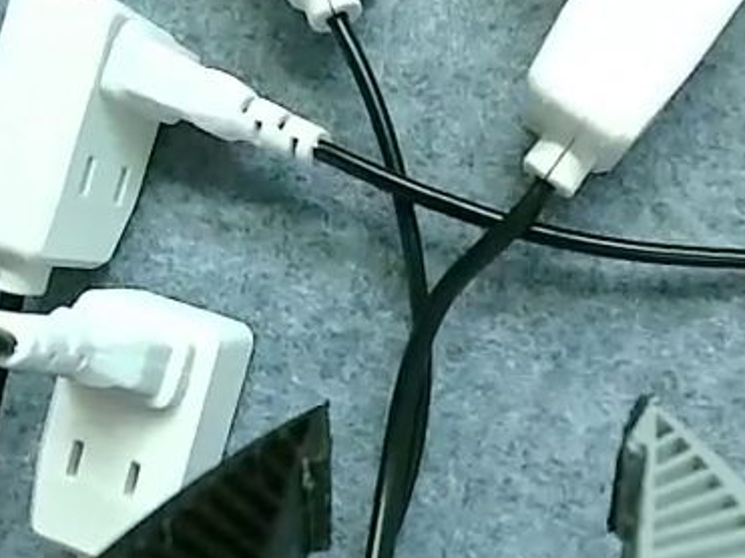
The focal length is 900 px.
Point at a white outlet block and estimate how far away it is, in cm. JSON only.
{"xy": [115, 458], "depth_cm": 16.3}
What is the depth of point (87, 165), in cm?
16.1
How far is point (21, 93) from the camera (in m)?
0.15
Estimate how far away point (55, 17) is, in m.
0.15
